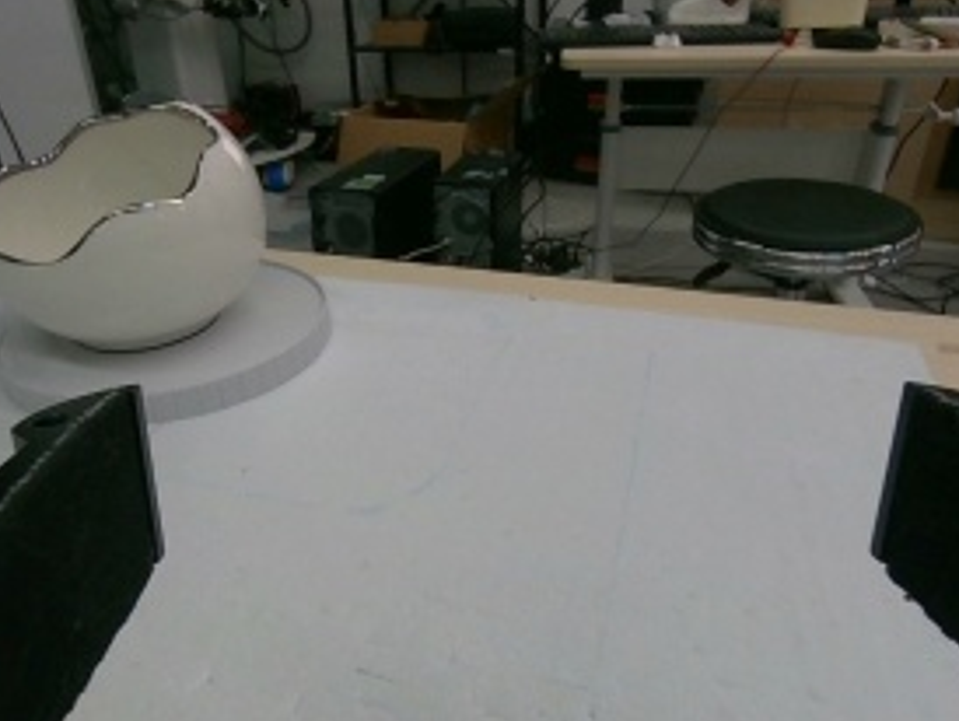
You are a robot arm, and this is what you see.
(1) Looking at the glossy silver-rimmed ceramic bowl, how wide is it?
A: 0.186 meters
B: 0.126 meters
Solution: B
